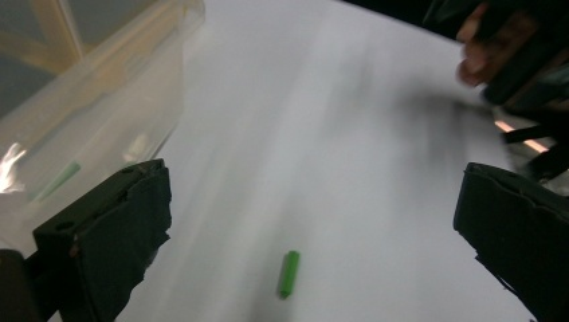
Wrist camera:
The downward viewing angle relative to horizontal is 52°.
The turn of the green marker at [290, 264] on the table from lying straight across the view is 77°.
